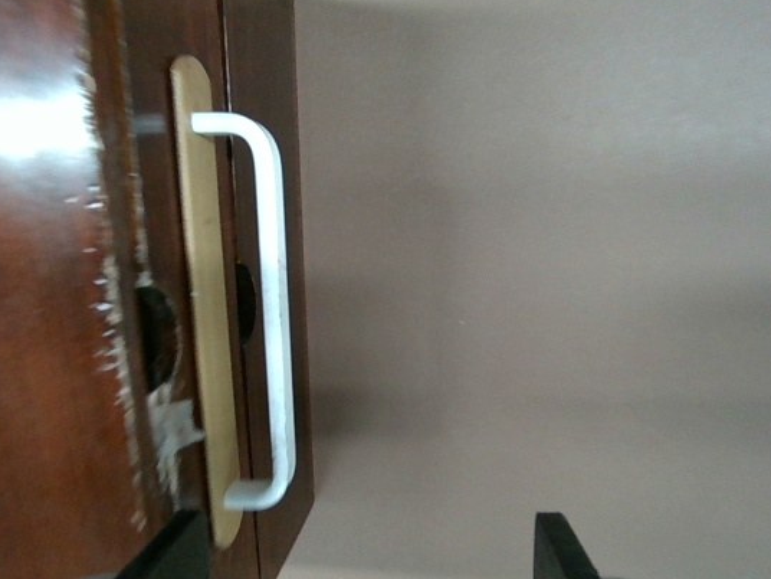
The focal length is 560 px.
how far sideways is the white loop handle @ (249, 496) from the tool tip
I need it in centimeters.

Roughly 6 centimeters left for the white loop handle @ (249, 496).

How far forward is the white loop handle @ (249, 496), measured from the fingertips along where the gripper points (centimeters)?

Estimated 8 centimeters.

